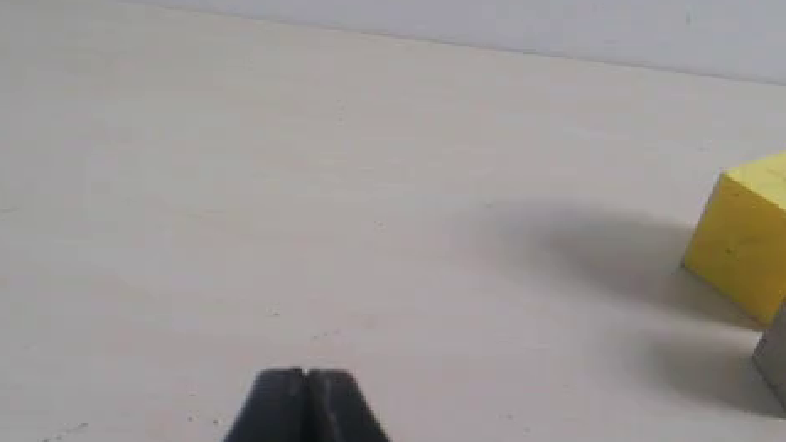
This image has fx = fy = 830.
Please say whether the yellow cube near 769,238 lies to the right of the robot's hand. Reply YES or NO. YES
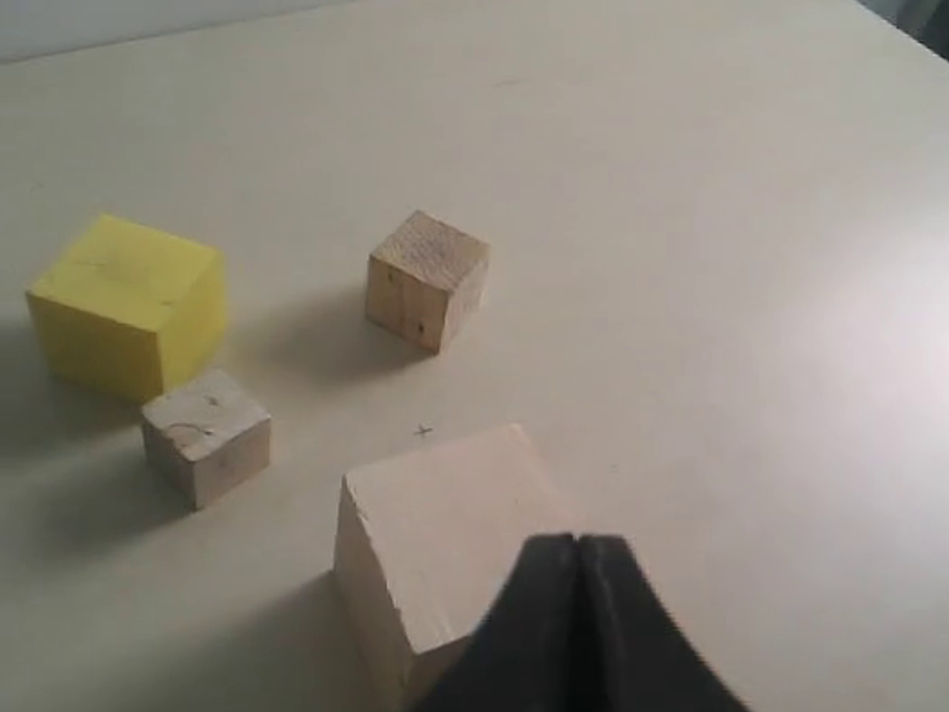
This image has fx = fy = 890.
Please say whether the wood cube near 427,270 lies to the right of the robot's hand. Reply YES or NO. NO
